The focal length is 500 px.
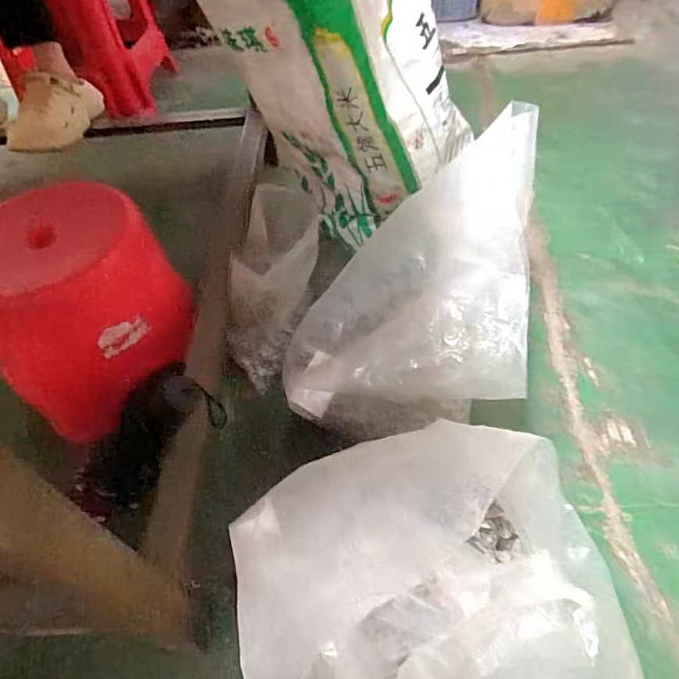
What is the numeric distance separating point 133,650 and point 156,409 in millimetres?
282

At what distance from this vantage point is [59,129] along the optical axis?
1.023 meters

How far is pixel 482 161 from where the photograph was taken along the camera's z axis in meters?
0.560

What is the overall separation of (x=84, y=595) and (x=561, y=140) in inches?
46.62

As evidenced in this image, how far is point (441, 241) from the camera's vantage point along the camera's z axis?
579 millimetres

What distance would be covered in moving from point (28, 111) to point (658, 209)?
1.239 m

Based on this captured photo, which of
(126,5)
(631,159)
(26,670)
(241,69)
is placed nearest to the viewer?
(26,670)

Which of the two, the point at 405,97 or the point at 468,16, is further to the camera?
the point at 468,16

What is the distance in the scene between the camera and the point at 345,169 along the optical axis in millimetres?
750

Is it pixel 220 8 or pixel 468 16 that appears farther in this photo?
pixel 468 16

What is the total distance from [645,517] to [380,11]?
0.673 m

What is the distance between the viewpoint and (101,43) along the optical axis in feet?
4.220

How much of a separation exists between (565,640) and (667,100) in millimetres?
1277

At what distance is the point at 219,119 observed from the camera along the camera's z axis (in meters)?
1.082

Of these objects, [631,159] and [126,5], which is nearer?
[631,159]

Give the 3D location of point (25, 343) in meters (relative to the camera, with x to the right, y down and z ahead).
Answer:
(-0.391, 0.004, 0.627)

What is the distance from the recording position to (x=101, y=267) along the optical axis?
2.033 ft

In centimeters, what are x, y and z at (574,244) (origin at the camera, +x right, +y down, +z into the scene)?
(42.6, -17.2, 91.3)

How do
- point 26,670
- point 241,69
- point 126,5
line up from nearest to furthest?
point 26,670
point 241,69
point 126,5

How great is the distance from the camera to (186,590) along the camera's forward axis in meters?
0.615

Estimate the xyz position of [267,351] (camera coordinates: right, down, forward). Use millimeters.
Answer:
(-108, 18, 757)

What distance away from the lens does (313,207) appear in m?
0.802

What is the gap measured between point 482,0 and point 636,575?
154.1cm
